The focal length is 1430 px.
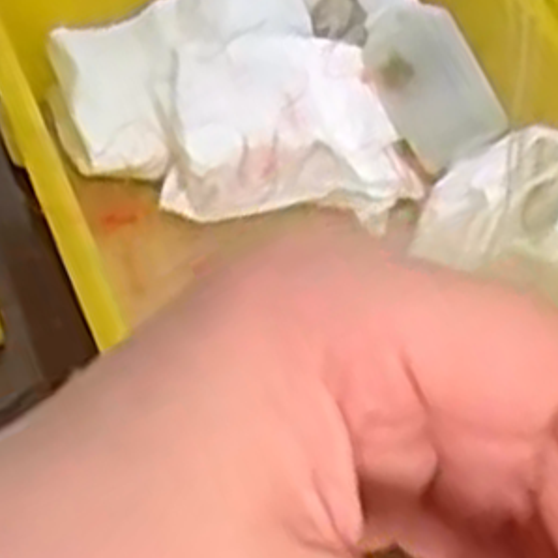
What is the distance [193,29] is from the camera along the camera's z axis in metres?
0.525

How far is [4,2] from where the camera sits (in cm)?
51.1

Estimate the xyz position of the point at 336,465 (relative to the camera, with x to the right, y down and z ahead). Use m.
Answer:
(0.008, 0.028, 0.217)

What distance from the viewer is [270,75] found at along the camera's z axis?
50.2 centimetres

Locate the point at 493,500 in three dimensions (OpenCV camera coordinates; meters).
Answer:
(0.036, 0.037, 0.245)

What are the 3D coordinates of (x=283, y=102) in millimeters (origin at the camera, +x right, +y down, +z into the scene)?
(2, -62, 495)

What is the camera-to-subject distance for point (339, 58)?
51.4 centimetres

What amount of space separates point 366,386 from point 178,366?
1.21 inches

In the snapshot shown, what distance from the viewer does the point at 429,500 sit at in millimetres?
250

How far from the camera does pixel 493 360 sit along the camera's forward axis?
0.211 metres

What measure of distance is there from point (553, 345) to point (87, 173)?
0.313 metres

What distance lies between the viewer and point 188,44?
50.4 cm

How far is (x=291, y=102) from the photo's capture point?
0.496 m

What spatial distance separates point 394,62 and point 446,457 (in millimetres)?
284

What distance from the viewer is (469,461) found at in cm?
24.2
